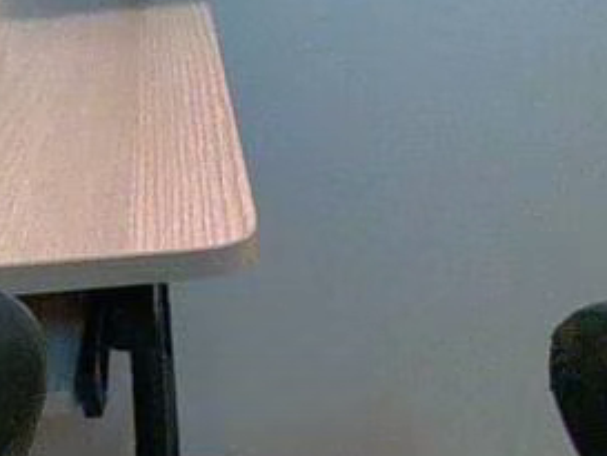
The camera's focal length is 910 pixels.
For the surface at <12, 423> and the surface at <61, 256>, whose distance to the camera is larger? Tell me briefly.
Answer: Looks like the surface at <61, 256>.
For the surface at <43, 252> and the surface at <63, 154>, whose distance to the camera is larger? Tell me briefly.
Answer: Looks like the surface at <63, 154>.
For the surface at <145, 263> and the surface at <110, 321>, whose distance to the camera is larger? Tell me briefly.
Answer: Looks like the surface at <110, 321>.
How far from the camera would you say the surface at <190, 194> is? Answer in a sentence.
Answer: That's 352 mm.
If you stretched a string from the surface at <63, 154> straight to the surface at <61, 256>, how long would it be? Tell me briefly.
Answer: Straight line: 88 mm.
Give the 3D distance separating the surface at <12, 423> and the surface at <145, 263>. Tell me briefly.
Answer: 227 mm
